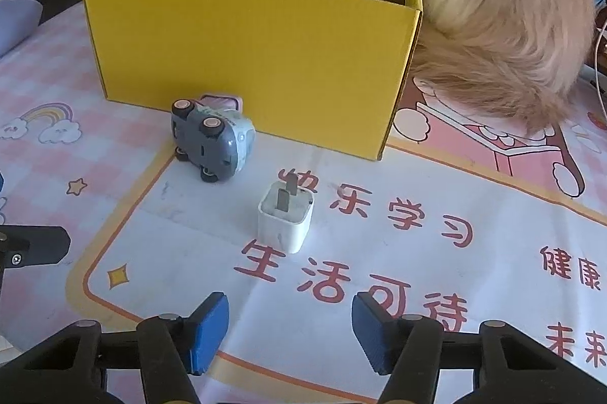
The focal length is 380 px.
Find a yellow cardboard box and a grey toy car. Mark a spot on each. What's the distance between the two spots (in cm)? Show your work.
Yellow cardboard box: at (316, 59), depth ≈ 21.5 cm
Grey toy car: at (214, 139), depth ≈ 21.7 cm
Gap in the image plane ≈ 7.7 cm
Depth gap = 21.7 - 21.5 = 0.2 cm
Straight-line distance = √(gap in the image plane² + depth gap²) = √(7.7² + 0.2²) = 7.7 cm
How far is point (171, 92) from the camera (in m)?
0.268
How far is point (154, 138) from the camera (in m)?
0.267
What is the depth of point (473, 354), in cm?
7.8
